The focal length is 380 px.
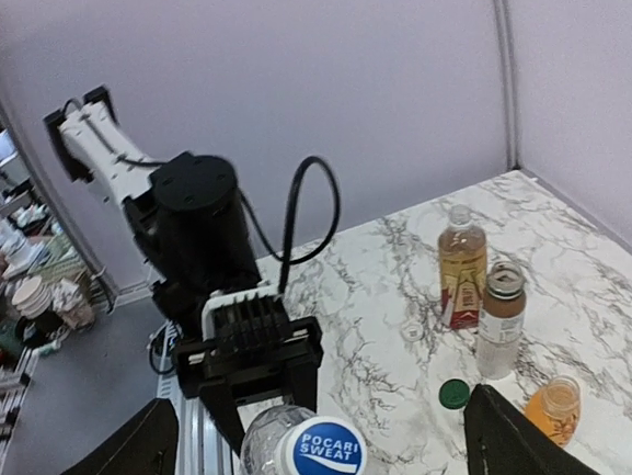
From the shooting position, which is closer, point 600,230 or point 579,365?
point 579,365

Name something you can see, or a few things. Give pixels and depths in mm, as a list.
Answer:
- white-and-blue cap (320, 451): 117 mm

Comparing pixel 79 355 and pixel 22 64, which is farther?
pixel 79 355

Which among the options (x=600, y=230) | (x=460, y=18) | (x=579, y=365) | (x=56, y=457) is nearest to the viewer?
(x=579, y=365)

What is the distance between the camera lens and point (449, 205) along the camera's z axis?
75.8cm

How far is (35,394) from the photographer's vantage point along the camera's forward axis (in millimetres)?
597

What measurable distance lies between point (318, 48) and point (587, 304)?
24.82 inches

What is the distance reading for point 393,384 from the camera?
0.471 m

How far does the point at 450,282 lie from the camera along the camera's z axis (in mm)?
470

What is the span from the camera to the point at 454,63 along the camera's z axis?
70.4 centimetres

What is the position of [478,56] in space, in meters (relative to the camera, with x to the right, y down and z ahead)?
(0.354, -0.389, 0.705)

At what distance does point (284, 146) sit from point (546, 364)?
1.943ft

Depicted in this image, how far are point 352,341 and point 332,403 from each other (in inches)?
4.19

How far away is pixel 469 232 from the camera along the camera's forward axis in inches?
17.14

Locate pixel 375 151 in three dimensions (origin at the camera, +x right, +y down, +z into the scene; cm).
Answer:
(12.4, -17.9, 77.5)

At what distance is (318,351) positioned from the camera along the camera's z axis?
246 mm

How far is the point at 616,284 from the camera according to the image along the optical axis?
467mm

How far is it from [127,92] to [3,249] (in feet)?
3.050
